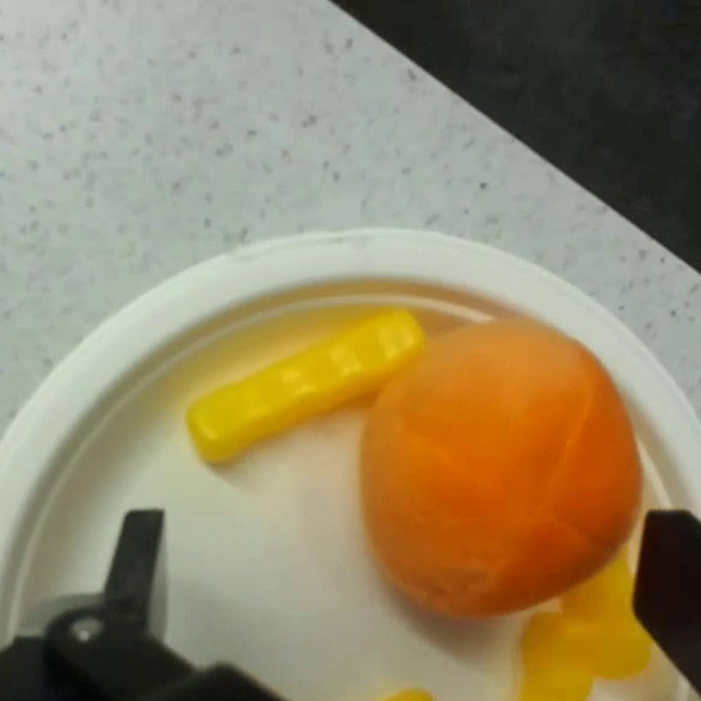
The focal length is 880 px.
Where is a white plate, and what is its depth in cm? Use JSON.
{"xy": [283, 604], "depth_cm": 19.1}
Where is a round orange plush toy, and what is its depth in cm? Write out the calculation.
Position in the image: (500, 467)
Edges: (461, 329), (531, 606)
Apparent size = sqrt((531 - 461)**2 + (606 - 329)**2) = 286 px
Actual size ~ 5.3 cm
Depth = focal length * actual size / apparent size = 880 * 5.3 / 286 = 16.3 cm
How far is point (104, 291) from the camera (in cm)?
18.6
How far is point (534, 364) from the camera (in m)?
0.155
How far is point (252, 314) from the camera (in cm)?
18.2
